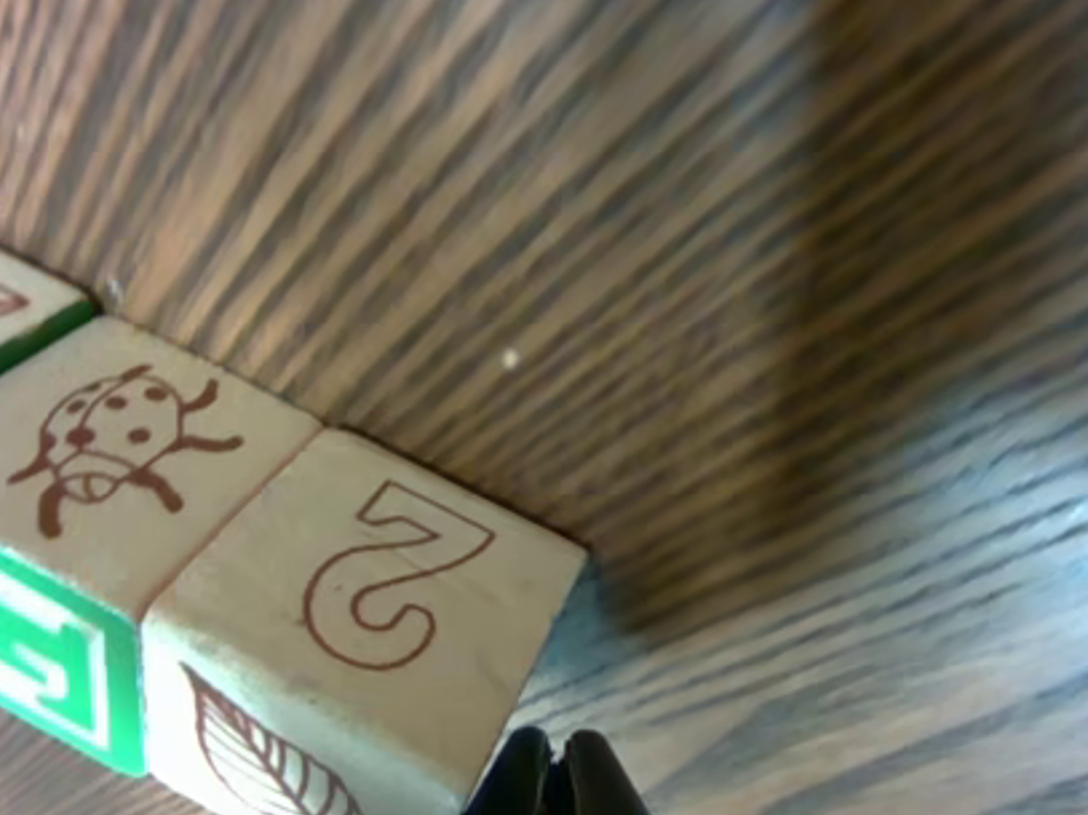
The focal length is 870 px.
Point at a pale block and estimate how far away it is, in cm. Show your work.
Pixel: (343, 634)
Opposite edges: (182, 575), (497, 733)
Size in the image = sqrt((497 - 182)**2 + (733 - 575)**2) = 352 px
Actual size ~ 3.1 cm
Depth = focal length * actual size / size in the image = 870 * 3.1 / 352 = 7.7 cm
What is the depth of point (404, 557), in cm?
8.3
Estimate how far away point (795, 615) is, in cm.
8.7
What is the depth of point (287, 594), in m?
0.077
